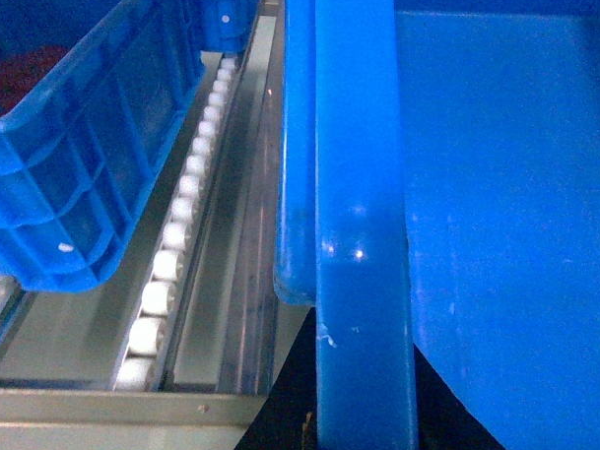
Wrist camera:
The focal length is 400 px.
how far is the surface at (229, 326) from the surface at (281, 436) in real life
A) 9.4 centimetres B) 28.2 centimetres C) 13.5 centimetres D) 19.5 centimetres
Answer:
B)
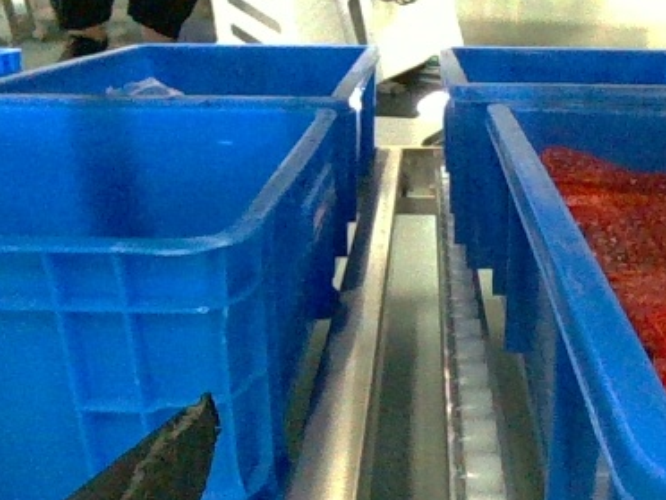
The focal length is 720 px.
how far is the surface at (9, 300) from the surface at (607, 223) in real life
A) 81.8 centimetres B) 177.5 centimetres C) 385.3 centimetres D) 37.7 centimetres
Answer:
D)
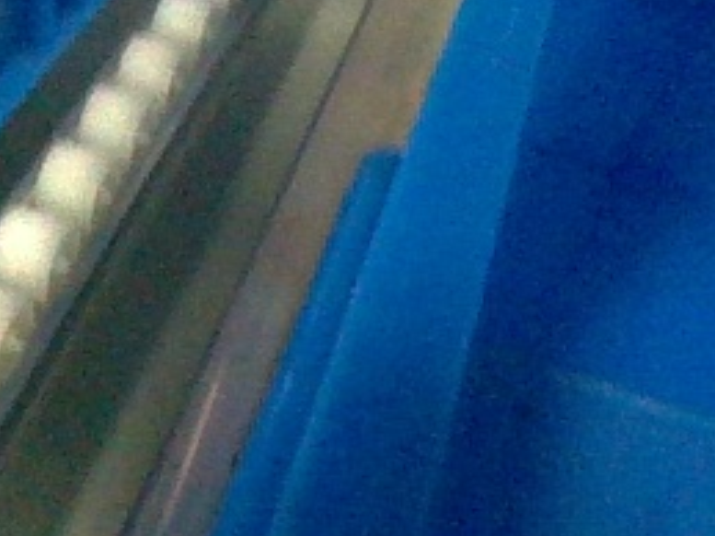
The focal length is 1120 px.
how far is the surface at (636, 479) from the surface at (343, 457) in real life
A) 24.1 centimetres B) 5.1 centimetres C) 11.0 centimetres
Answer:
A)
